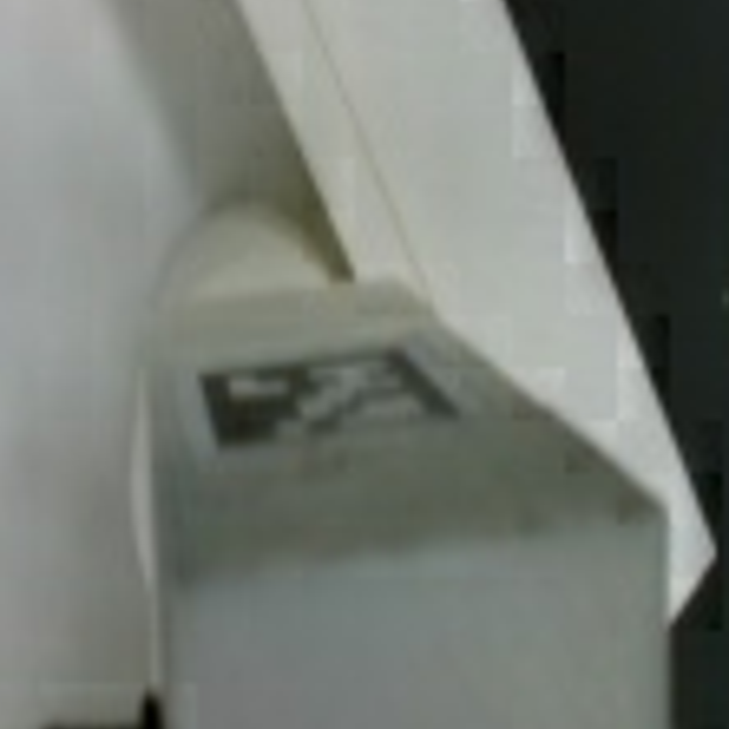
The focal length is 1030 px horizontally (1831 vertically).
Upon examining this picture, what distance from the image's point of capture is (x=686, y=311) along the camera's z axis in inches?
6.90

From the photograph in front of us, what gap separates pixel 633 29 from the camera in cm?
16.7

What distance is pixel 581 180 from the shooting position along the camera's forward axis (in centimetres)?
16.9

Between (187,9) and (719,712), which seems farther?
(719,712)

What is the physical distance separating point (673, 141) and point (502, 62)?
50mm

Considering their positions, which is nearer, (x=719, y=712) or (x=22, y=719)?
(x=22, y=719)

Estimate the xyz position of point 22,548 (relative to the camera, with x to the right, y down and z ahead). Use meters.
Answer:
(-0.052, 0.016, 0.158)

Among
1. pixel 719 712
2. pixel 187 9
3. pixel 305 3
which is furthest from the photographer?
pixel 719 712

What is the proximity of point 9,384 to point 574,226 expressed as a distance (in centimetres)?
8.3

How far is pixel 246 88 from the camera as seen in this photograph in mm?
154

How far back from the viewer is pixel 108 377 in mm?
156

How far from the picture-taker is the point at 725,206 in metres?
0.174

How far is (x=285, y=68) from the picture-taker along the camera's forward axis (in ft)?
0.424

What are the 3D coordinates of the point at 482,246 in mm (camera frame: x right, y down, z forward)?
(15, -9, 136)

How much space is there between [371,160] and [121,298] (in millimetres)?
45

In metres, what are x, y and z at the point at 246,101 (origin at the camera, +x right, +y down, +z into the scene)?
(-0.018, -0.022, 0.155)

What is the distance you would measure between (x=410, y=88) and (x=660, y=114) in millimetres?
57

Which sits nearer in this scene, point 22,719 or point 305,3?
point 305,3

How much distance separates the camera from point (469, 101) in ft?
0.438

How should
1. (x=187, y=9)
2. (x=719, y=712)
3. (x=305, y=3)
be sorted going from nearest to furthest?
1. (x=305, y=3)
2. (x=187, y=9)
3. (x=719, y=712)

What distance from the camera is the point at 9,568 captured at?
15.8 centimetres

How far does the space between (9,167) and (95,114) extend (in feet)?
0.043
